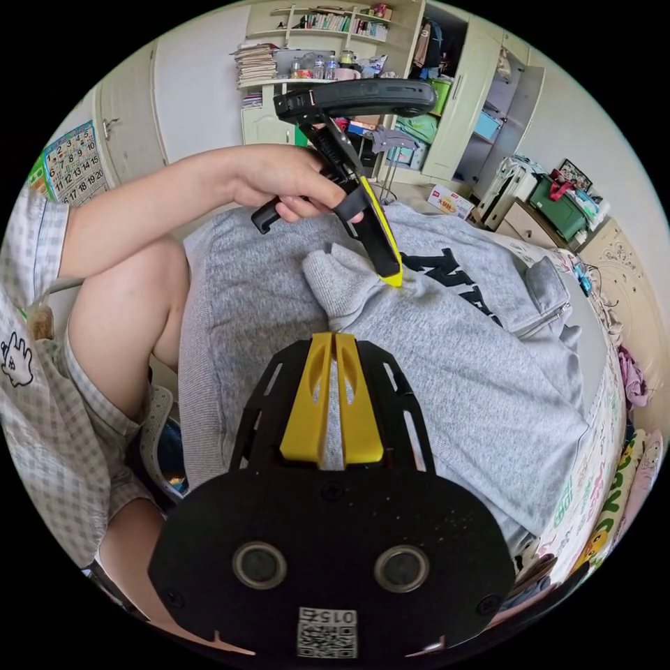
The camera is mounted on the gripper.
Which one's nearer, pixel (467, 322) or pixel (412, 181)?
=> pixel (467, 322)
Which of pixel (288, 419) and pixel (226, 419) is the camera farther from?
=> pixel (226, 419)
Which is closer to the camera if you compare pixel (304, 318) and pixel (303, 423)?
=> pixel (303, 423)
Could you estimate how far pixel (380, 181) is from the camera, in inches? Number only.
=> 79.2
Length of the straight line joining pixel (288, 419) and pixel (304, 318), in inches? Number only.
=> 7.8
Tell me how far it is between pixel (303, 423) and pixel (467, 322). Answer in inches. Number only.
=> 12.7
